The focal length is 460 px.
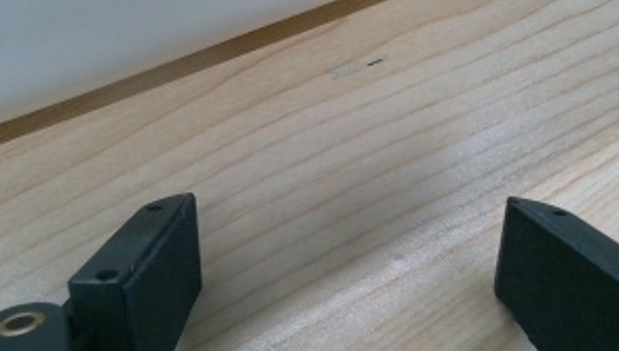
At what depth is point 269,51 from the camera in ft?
0.471

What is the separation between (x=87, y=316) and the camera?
6.2 centimetres

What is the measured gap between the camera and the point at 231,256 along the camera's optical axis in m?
0.107

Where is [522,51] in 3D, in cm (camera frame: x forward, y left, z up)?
(14.5, -6.6, 3.8)

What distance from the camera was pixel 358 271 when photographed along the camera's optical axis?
0.347 ft

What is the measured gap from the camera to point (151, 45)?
120 mm

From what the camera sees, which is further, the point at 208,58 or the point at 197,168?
the point at 208,58

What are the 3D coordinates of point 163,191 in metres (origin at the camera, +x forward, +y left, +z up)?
(0.116, 0.037, -0.004)

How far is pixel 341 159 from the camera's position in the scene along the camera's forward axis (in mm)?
122

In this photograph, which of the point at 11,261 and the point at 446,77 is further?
the point at 446,77

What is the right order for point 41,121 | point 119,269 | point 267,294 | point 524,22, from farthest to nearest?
point 524,22 > point 41,121 > point 267,294 > point 119,269

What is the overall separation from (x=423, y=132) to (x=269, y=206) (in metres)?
0.048

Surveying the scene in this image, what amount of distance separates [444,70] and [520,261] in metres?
0.075

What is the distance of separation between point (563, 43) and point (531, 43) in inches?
0.41

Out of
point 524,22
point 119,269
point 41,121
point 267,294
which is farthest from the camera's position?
point 524,22

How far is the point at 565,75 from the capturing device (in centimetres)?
14.0

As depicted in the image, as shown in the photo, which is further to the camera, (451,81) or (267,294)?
(451,81)

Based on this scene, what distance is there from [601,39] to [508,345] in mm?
107

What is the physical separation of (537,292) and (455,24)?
4.02 inches

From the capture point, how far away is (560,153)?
124 mm

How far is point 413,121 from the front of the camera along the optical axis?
129 millimetres

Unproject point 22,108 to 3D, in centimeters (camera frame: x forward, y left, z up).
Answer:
(11.7, 7.3, 1.7)
